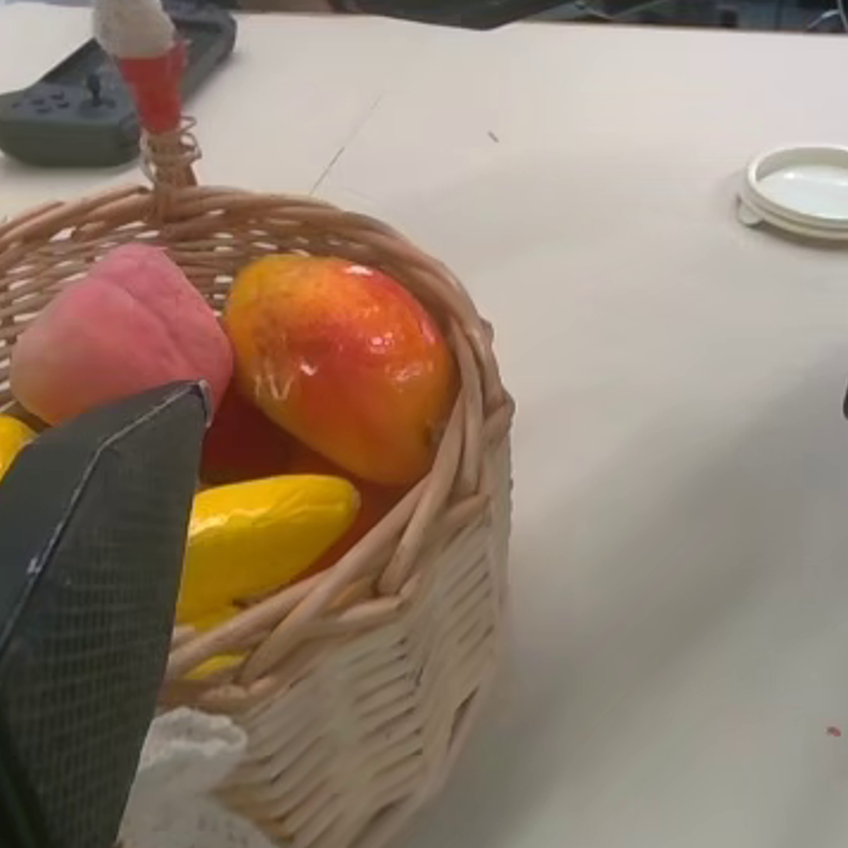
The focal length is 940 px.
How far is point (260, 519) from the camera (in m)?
0.246
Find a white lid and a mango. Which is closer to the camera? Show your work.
White lid: at (825, 191), depth ≈ 51.2 cm
Mango: at (340, 362), depth ≈ 26.3 cm
Compare the depths: 26.3 < 51.2
Answer: mango
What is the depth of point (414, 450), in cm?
25.5
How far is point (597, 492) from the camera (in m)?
0.338
